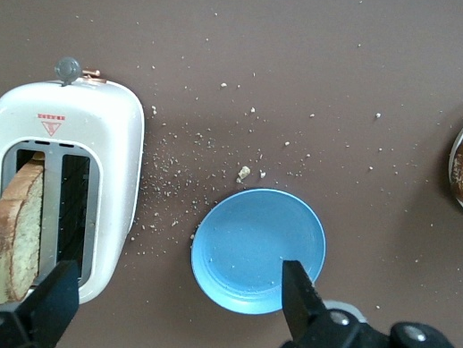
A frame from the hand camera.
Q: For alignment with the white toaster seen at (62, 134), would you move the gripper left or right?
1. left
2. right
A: 1
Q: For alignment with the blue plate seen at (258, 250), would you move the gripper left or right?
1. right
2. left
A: 1
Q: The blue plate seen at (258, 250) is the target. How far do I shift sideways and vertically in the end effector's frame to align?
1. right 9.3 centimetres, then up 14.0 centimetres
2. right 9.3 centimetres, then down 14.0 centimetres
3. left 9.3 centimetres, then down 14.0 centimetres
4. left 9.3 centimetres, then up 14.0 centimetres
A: 2
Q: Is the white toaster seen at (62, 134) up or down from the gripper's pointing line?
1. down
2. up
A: 2
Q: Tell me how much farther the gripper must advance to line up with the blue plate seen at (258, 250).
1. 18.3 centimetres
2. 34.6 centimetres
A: 2
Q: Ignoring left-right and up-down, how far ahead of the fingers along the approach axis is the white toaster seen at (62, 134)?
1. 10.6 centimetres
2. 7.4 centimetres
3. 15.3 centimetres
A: 3
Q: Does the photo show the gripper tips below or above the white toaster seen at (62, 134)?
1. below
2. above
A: 1
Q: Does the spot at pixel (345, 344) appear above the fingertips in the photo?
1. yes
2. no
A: 2
